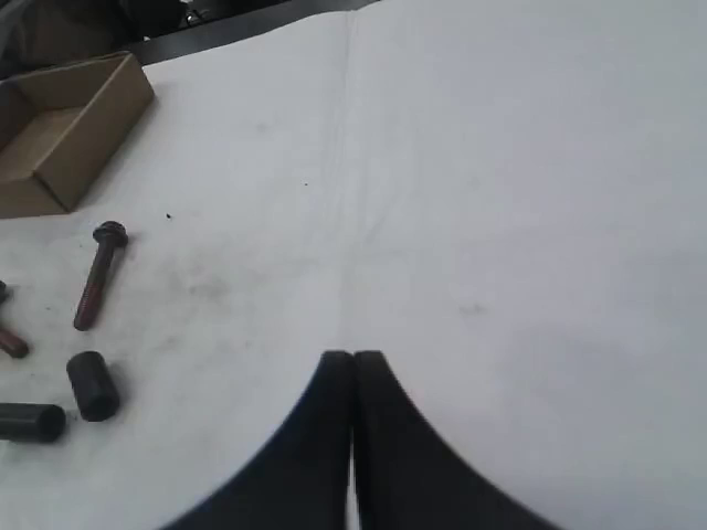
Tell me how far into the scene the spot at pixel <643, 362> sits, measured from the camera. It's 213 mm away.
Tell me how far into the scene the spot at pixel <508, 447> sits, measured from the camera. It's 206 mm away.
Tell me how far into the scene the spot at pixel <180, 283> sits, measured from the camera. It's 316 mm away.
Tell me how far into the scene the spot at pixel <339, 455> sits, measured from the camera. It's 77 mm away.
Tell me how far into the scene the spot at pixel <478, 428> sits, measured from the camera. It's 213 mm away.
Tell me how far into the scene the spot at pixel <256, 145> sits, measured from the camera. It's 393 mm away.
